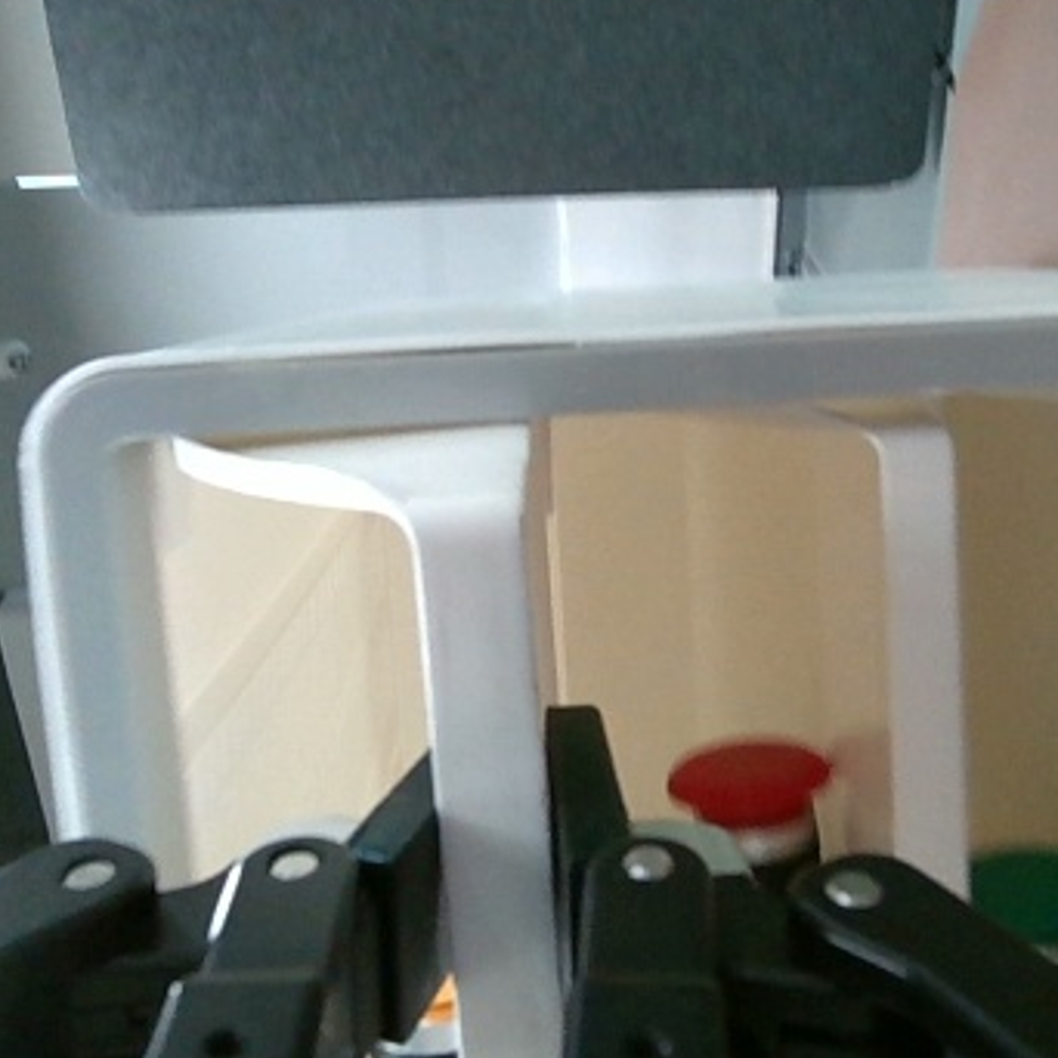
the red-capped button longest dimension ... 3.6 centimetres.
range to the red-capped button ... 27.7 centimetres.
